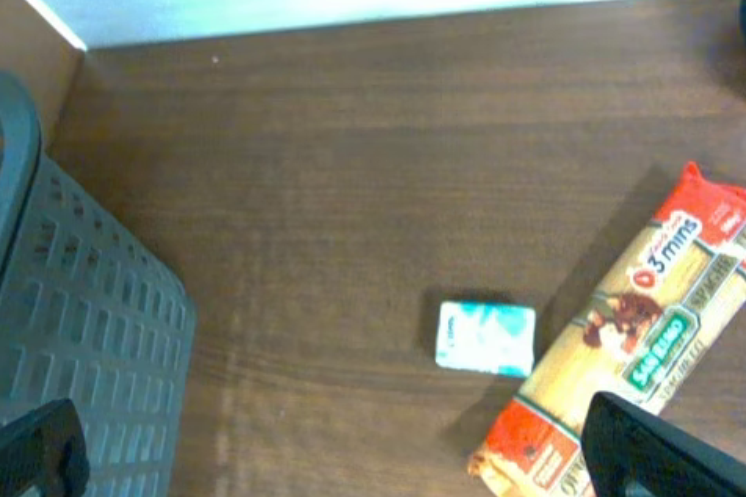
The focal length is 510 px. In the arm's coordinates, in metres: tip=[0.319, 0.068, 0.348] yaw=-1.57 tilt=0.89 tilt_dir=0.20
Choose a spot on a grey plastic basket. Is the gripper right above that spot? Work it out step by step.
Grey plastic basket: at (10, 306)
Going straight down, the gripper lands at: (439, 454)
Error right in the image ≈ -0.191 m
Error up in the image ≈ 0.062 m
Image right, in the arm's axes = (cos(yaw), sin(yaw)) = (cos(-1.57), sin(-1.57)) = (0.001, -1.000)
Image up, in the arm's axes = (-sin(yaw), cos(yaw)) = (1.000, 0.001)
Move = error right × image right + error up × image up = -0.191 × (0.001, -1.000) + 0.062 × (1.000, 0.001) = (0.062, 0.191) m
Goal = tip + move = (0.319, 0.068) + (0.062, 0.191) = (0.381, 0.259) m
Length of the move = √(0.062² + 0.191²) = 0.201 m
Lined up (within 0.02 m)? 0.201 ≥ 0.02, so no
